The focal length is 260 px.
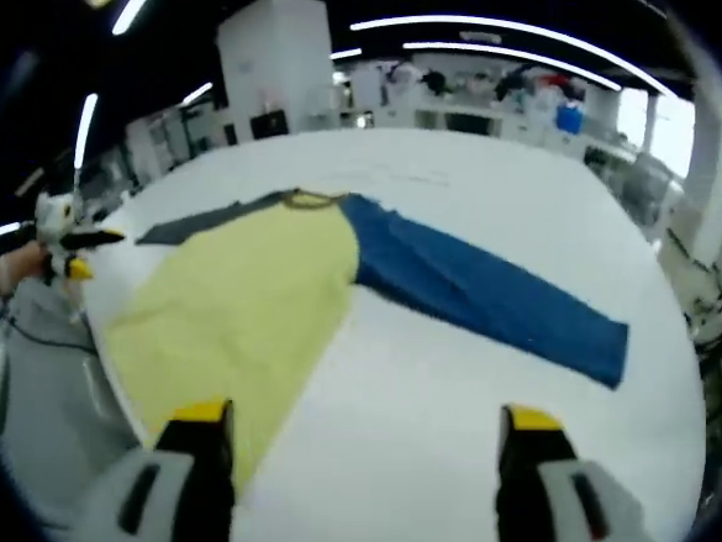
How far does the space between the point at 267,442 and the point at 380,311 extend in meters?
0.152

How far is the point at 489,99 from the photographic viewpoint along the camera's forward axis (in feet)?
12.838

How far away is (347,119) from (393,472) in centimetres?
358.1

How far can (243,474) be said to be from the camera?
0.127 metres

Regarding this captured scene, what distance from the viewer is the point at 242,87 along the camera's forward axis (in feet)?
7.345

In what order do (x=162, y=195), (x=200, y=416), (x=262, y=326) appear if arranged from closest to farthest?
(x=200, y=416) < (x=262, y=326) < (x=162, y=195)

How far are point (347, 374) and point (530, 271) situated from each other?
232 millimetres

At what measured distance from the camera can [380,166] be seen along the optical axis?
0.574 metres

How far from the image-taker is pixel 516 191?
42.1cm

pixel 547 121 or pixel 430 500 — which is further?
pixel 547 121

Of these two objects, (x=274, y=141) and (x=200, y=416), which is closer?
(x=200, y=416)

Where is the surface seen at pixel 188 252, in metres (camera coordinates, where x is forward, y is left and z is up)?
(0.376, 0.299, 0.036)

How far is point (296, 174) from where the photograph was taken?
0.606 metres

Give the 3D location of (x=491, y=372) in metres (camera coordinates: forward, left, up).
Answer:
(0.174, -0.103, -0.079)

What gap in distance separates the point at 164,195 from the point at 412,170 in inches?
38.74

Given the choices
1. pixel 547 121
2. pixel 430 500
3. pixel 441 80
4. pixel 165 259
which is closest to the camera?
pixel 430 500

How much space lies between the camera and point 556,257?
26.8cm

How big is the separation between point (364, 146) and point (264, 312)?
0.682 meters

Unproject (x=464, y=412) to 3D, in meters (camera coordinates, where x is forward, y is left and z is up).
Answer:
(0.153, -0.074, -0.100)

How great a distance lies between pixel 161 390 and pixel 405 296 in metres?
0.268

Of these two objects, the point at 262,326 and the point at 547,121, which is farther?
the point at 547,121

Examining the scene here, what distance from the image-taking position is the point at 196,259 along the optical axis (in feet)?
1.153

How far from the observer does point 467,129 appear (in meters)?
2.645
